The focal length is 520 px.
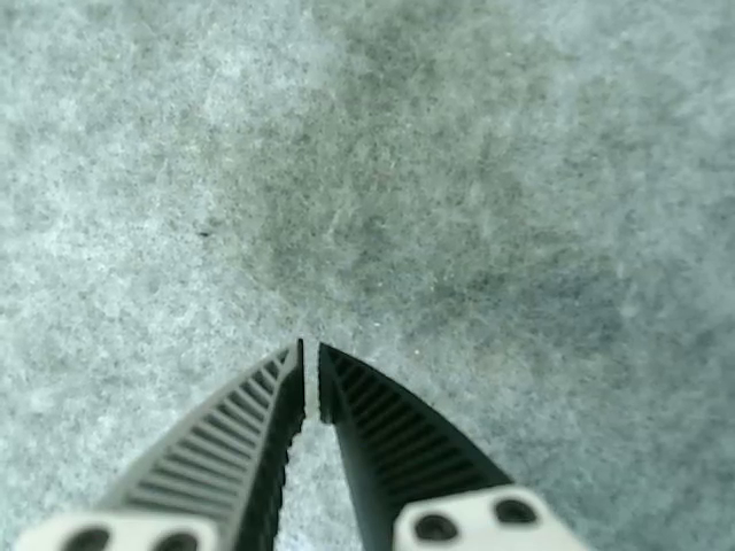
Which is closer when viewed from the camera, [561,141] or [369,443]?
[369,443]

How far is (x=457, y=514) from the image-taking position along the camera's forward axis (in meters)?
0.071

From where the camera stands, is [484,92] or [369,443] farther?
[484,92]

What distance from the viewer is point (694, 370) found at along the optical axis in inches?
4.66

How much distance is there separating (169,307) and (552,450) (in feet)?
0.336

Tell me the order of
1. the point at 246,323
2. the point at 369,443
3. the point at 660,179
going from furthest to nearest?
the point at 246,323 > the point at 660,179 > the point at 369,443

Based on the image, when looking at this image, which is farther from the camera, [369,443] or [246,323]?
[246,323]

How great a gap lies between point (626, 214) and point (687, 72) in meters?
0.031

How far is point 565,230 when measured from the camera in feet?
0.385

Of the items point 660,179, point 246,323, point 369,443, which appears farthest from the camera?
point 246,323

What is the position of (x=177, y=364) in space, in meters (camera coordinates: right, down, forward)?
(-0.047, 0.025, 0.139)

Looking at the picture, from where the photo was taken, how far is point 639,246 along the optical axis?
0.116 metres

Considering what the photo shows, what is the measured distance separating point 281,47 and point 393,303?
6.5 centimetres

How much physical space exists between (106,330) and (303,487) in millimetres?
67

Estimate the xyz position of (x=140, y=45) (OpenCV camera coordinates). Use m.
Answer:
(-0.051, -0.053, 0.125)

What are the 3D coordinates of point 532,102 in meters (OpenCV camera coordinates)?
(0.039, -0.037, 0.114)

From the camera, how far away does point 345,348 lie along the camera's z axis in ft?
0.427

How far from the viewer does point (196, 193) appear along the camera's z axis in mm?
129

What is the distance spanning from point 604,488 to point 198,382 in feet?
0.344

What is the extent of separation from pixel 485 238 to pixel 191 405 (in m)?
0.088

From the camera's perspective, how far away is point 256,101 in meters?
0.123

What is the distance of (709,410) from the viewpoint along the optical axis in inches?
4.70

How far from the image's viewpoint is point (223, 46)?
0.122 m
